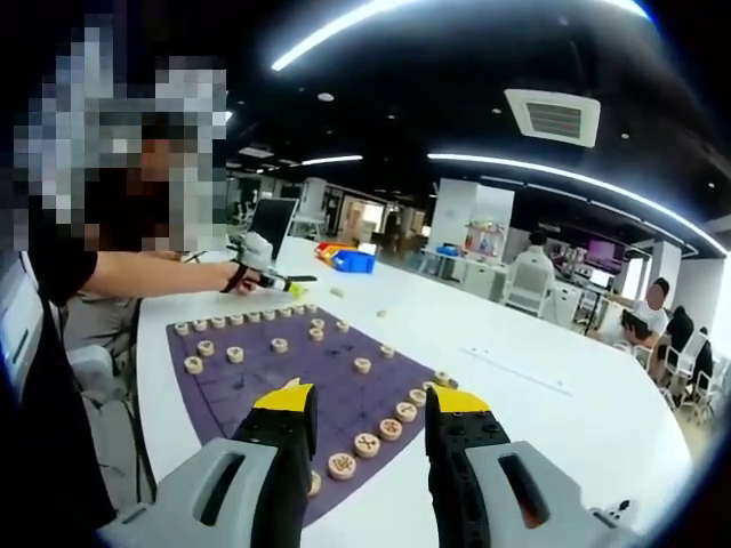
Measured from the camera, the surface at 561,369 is 43 centimetres away.
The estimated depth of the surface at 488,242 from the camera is 361 centimetres.
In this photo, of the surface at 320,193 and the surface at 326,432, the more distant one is the surface at 320,193.
